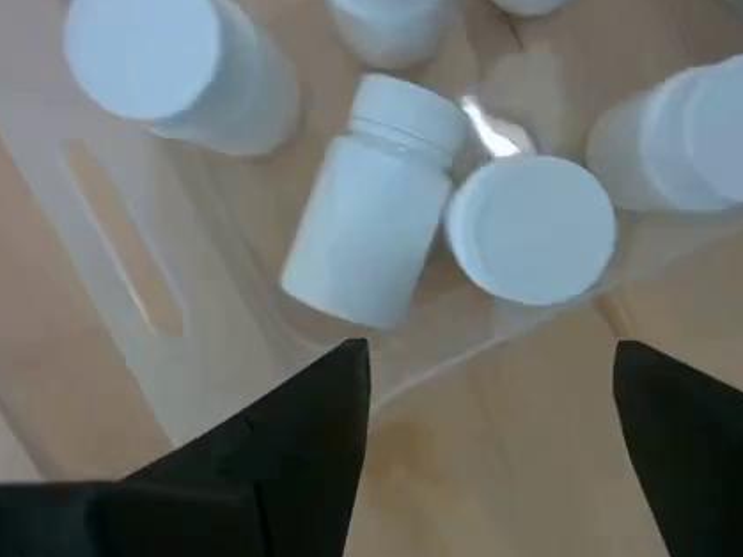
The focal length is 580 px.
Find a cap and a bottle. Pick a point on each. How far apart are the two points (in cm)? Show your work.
Cap: at (144, 22), depth ≈ 13.0 cm
Bottle: at (176, 62), depth ≈ 13.1 cm
Difference across the image ≈ 1.1 cm
Depth difference = 13.1 − 13.0 = 0.1 cm
Distance = √(difference across the image² + depth difference²) = √(1.1² + 0.1²) = 1.1 cm
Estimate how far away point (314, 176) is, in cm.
21.1
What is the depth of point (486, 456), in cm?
22.7
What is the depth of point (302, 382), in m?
0.085
